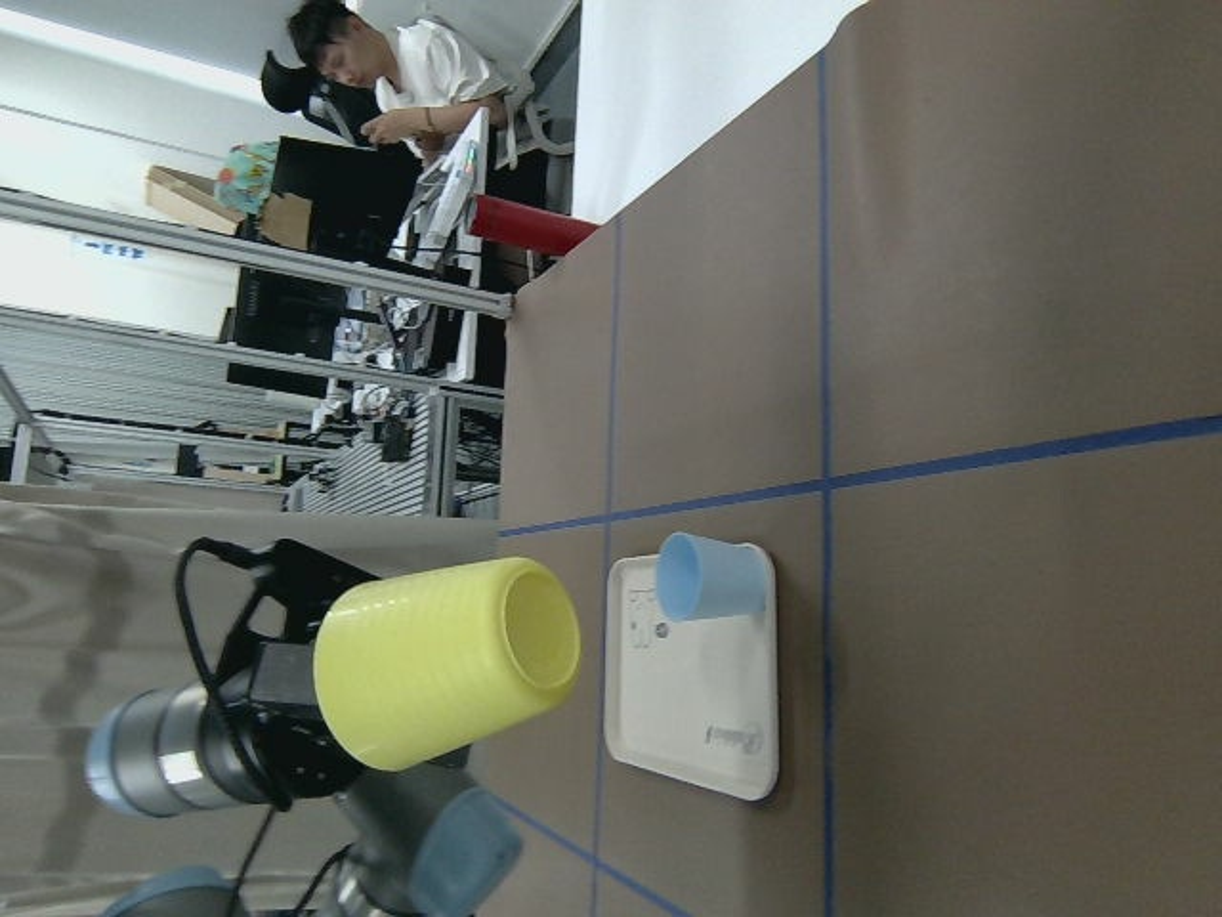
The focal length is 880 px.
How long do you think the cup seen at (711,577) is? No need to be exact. approximately 4 inches
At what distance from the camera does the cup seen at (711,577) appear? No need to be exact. approximately 29 inches
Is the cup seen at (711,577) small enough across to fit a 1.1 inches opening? no
